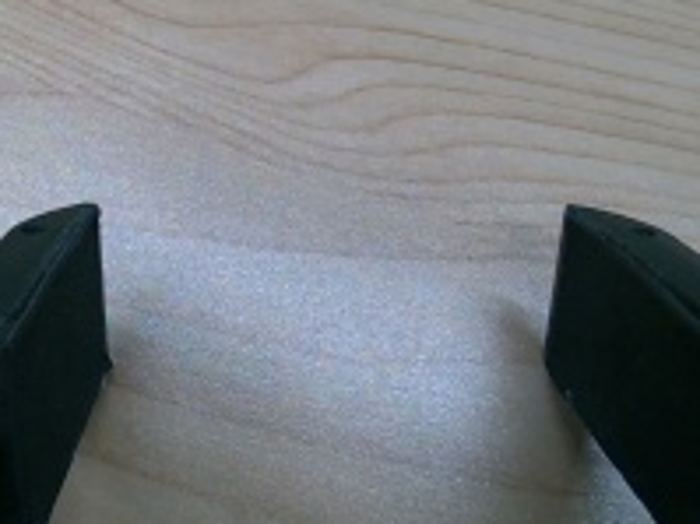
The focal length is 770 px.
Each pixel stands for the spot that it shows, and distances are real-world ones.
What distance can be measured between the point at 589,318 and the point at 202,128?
2.63 inches

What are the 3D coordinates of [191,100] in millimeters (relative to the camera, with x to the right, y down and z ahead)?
(-27, -27, 124)

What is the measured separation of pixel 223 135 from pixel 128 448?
2.01 inches

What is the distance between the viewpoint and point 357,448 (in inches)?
4.01

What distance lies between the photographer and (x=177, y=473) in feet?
0.321

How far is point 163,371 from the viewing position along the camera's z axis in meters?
0.103

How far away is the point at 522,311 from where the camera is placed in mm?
113

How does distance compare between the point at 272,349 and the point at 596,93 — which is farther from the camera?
the point at 596,93

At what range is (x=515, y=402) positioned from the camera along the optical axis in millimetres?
107

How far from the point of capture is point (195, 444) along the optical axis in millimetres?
100

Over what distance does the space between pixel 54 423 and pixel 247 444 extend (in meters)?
0.033

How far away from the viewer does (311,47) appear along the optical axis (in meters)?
0.132

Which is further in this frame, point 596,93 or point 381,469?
point 596,93

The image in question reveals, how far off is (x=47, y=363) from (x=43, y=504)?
13mm

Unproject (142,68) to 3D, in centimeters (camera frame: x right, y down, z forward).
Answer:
(-3.6, -3.3, 12.6)

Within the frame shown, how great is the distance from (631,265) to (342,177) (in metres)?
0.051

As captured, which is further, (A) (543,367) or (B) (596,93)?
(B) (596,93)

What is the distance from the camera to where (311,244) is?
0.376ft

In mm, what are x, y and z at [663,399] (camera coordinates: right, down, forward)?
(29, 13, 76)

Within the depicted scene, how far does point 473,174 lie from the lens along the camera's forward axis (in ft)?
0.404
